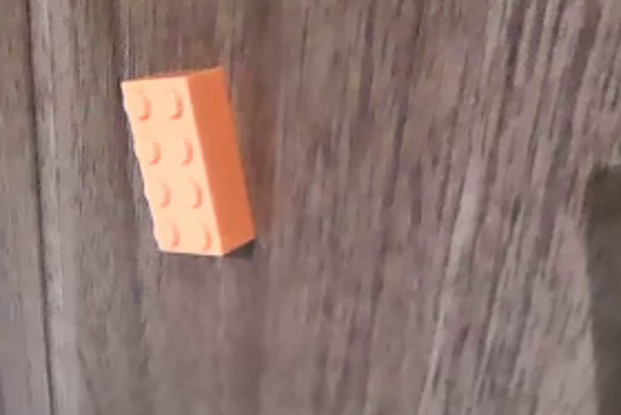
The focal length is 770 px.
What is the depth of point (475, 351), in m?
0.13
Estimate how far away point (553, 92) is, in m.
0.11
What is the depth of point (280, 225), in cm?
14.8
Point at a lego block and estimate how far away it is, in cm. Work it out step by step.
Pixel: (187, 160)
Endpoints: (173, 73), (205, 254)
Apparent span = √((205 − 173)² + (254 − 73)²) = 184 px
Physical span ≈ 3.4 cm
Depth = focal length × physical span ÷ apparent span = 770 × 3.4 ÷ 184 = 14.2 cm
